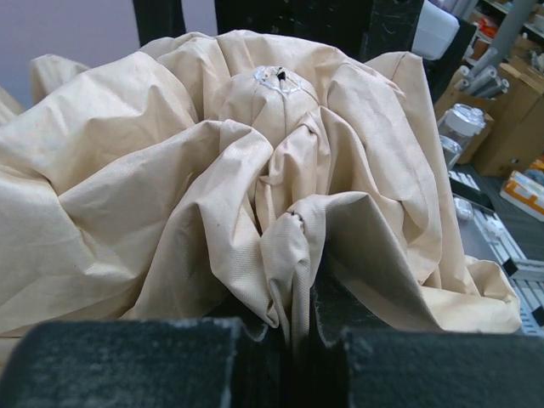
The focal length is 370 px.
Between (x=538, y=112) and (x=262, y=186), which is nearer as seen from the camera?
(x=262, y=186)

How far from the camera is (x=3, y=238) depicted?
0.10 m

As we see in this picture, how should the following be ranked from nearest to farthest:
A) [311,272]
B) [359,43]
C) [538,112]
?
[311,272], [359,43], [538,112]

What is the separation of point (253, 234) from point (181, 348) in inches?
1.99

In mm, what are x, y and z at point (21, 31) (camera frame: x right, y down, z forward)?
(-419, -290, 643)

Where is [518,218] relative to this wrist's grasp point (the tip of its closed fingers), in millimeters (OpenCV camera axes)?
(1760, 81, 2347)

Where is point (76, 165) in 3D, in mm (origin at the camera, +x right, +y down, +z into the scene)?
(-53, -10, 103)

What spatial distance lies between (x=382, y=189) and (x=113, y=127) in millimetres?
76

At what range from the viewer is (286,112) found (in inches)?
3.93

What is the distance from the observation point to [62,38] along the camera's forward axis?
652mm

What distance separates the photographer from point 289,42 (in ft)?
0.40

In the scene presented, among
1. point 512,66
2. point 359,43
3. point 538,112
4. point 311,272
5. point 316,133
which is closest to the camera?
point 311,272

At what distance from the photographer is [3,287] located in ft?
0.34

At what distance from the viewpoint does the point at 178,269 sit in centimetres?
8.8

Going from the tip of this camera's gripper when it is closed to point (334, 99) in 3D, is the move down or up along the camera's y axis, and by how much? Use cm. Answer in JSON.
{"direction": "up", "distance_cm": 5.0}

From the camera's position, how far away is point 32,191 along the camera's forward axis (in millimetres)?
94

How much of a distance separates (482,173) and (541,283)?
8.048 ft

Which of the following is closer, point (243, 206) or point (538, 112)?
point (243, 206)

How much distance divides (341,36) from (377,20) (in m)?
0.02

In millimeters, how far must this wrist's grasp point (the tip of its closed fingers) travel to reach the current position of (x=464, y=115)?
728

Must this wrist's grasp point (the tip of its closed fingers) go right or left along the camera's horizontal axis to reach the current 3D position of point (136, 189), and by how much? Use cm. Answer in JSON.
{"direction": "left", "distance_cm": 4.3}

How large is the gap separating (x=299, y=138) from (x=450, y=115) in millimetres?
750

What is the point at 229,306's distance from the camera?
8.4 cm

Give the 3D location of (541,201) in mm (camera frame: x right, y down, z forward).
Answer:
(1961, -16, 2526)

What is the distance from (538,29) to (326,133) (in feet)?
16.62

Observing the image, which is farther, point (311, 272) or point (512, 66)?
point (512, 66)

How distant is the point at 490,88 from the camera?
255.5 cm
